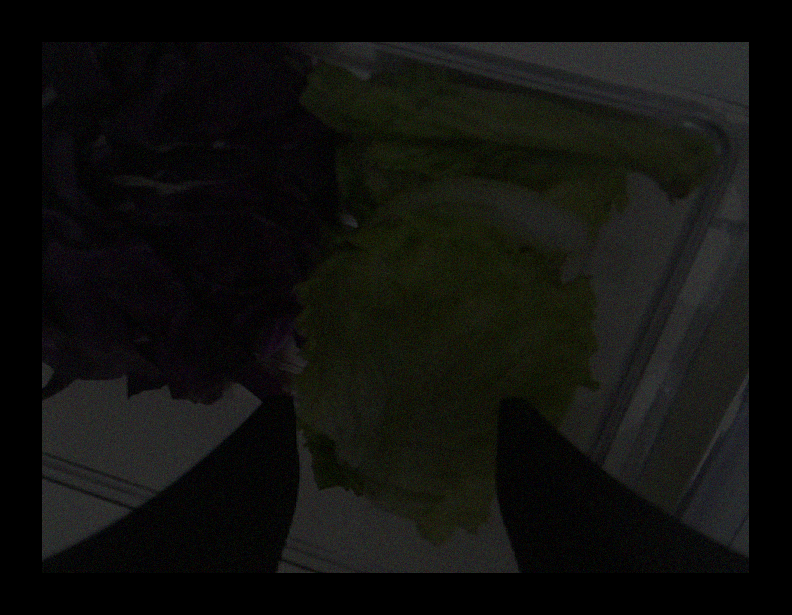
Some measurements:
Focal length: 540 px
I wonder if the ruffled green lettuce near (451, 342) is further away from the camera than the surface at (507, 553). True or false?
False.
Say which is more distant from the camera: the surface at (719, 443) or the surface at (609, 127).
surface at (719, 443)
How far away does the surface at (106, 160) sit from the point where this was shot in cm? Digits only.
13.3
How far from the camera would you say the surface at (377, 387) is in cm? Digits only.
15.0
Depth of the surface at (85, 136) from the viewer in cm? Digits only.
13.3
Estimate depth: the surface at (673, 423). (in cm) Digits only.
16.6
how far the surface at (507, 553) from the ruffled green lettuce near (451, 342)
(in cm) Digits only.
10.2
